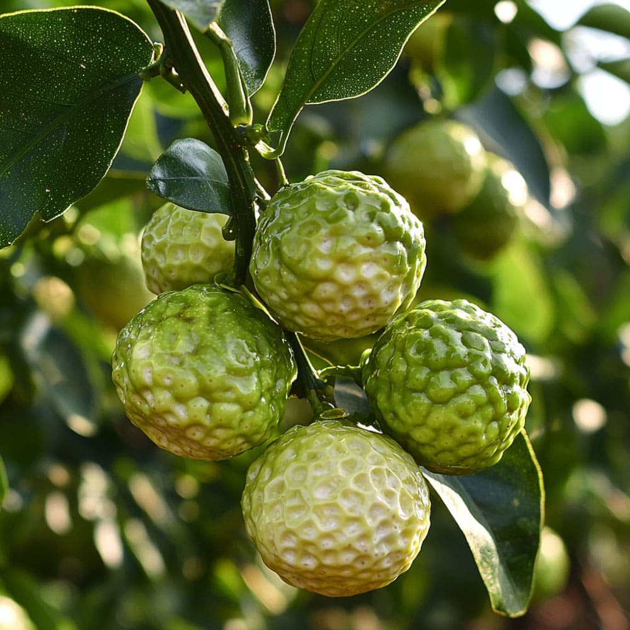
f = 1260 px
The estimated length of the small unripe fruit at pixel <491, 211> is 2 inches.
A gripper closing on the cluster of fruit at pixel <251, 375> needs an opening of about 4 inches.
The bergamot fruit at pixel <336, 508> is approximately 2 inches in width.
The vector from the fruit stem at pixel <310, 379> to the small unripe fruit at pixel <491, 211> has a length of 11 inches.
